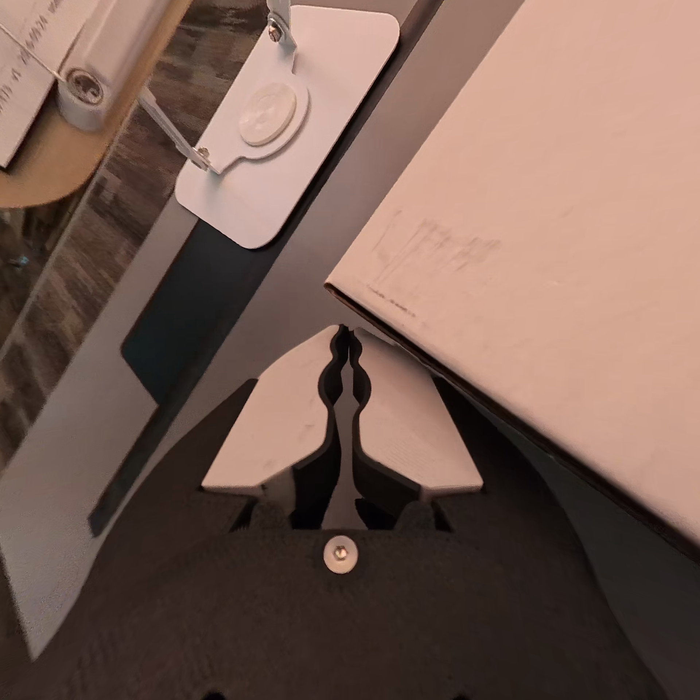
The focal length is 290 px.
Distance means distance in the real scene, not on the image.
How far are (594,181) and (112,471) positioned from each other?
390 mm

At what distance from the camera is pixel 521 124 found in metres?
0.078

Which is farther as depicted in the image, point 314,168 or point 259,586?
point 314,168

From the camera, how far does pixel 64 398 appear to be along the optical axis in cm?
33.7

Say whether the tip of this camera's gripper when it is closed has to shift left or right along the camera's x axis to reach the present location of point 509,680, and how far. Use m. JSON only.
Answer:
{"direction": "right", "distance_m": 0.021}

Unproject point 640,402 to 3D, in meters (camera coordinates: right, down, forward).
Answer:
(0.050, 0.009, 0.051)

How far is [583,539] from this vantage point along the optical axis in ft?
0.470

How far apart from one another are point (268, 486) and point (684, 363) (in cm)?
8.0

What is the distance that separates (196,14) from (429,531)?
279.3 centimetres

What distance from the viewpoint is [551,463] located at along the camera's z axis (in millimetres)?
153

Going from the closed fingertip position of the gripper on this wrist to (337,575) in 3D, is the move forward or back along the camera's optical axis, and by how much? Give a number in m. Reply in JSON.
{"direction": "back", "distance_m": 0.096}

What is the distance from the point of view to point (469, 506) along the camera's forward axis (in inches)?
2.40

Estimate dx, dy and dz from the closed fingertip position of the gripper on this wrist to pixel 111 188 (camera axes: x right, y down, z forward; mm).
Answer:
(-1471, -990, 1670)

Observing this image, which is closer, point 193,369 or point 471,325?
point 471,325

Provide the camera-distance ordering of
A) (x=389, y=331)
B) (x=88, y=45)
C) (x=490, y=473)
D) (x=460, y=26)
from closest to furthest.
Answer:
1. (x=490, y=473)
2. (x=389, y=331)
3. (x=88, y=45)
4. (x=460, y=26)

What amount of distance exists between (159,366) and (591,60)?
33.4 centimetres

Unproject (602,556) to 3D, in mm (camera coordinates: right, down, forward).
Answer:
(120, 98, 140)

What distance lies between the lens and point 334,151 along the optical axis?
0.247 m

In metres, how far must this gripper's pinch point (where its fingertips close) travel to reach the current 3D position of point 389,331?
0.053

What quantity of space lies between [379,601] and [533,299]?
6.4 cm

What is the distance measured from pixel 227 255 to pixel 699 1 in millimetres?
284

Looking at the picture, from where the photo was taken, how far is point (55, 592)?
28.5 cm

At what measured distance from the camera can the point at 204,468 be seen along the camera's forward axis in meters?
0.068

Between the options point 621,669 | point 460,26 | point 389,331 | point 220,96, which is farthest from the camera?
point 220,96

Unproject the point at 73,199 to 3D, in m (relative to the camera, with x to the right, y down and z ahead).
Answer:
(-1.836, -0.995, 1.947)

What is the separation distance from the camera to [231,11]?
62.98 inches

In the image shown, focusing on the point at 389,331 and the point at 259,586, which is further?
the point at 389,331
